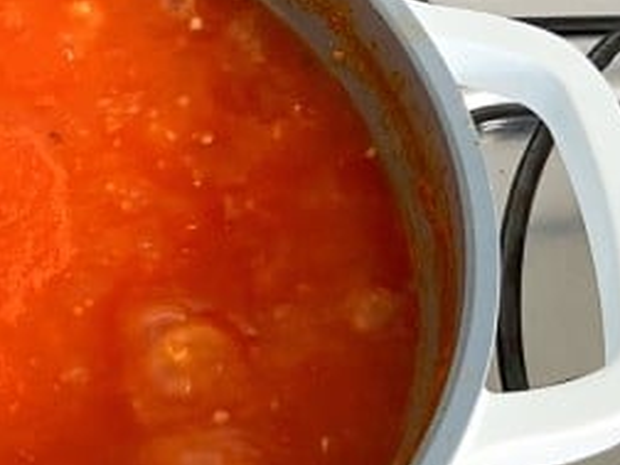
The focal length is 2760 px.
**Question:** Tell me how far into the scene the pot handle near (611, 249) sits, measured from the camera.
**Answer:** 24.0 inches

